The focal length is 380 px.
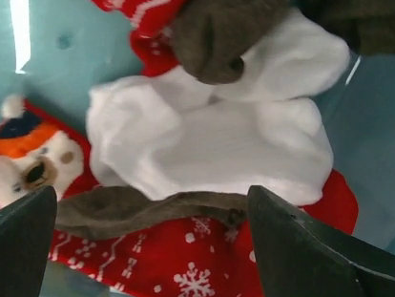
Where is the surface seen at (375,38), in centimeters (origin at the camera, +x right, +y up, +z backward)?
(7.8, 4.8, -17.1)

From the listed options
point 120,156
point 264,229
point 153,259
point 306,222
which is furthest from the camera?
point 153,259

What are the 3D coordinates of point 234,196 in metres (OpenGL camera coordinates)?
(0.019, -0.026, -0.204)

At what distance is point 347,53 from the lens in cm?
17.2

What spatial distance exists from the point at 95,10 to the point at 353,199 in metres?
0.159

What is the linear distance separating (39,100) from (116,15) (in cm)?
6.7

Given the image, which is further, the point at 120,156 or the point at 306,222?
the point at 120,156

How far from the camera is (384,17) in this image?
0.159m

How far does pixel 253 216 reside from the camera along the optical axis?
142 mm

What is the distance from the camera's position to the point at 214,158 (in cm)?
18.5

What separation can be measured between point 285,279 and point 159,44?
0.113 meters

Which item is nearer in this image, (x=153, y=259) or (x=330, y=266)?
(x=330, y=266)

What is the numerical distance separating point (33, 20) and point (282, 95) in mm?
129

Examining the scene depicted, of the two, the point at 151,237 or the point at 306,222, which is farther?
the point at 151,237

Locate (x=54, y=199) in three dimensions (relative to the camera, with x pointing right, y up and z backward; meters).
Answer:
(-0.055, -0.020, -0.140)

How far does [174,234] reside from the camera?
0.224m

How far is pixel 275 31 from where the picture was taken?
15.9 cm

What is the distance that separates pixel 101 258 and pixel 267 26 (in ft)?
0.505

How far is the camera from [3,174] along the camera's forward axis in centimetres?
19.5

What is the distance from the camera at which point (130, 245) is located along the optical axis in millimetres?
221

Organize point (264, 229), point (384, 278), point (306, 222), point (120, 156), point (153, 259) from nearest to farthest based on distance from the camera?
point (384, 278) → point (306, 222) → point (264, 229) → point (120, 156) → point (153, 259)

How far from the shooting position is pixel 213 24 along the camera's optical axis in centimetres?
13.4

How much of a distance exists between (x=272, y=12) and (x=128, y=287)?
15.9 cm
